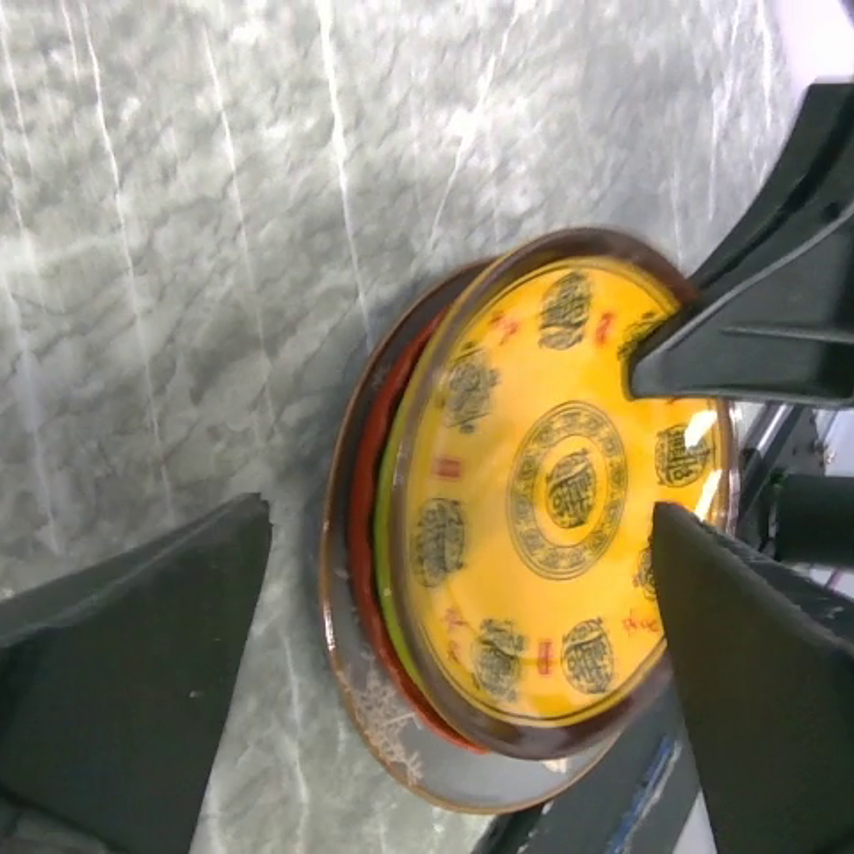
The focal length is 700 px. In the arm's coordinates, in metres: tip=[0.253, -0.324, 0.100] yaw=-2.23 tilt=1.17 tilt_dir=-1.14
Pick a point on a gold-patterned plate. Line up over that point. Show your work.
Gold-patterned plate: pixel (527, 472)
Going straight down, the gripper lands at: (403, 511)
Error right in the picture ≈ 0.048 m
Error up in the picture ≈ 0.010 m
Picture right, in the arm's axes = (cos(yaw), sin(yaw)) = (cos(-2.23), sin(-2.23)) = (-0.612, -0.790)
Picture up, in the arm's axes = (-sin(yaw), cos(yaw)) = (0.790, -0.612)
Move = error right × picture right + error up × picture up = 0.048 × (-0.612, -0.790) + 0.010 × (0.790, -0.612) = (-0.021, -0.044) m
Goal = tip + move = (0.253, -0.324) + (-0.021, -0.044) = (0.232, -0.368) m
Length of the move = √((-0.021)² + (-0.044)²) = 0.049 m
Lined up to begin with (within 0.02 m)? 0.049 ≥ 0.02, so no
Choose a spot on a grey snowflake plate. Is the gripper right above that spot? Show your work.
Grey snowflake plate: pixel (456, 778)
Going straight down, the gripper lands at: (403, 511)
Error right in the picture ≈ 0.067 m
Error up in the picture ≈ -0.095 m
Picture right, in the arm's axes = (cos(yaw), sin(yaw)) = (cos(-2.23), sin(-2.23)) = (-0.612, -0.790)
Picture up, in the arm's axes = (-sin(yaw), cos(yaw)) = (0.790, -0.612)
Move = error right × picture right + error up × picture up = 0.067 × (-0.612, -0.790) + (-0.095) × (0.790, -0.612) = (-0.116, 0.005) m
Goal = tip + move = (0.253, -0.324) + (-0.116, 0.005) = (0.137, -0.319) m
Length of the move = √((-0.116)² + 0.005²) = 0.116 m
Lined up (within 0.02 m)? 0.116 ≥ 0.02, so no
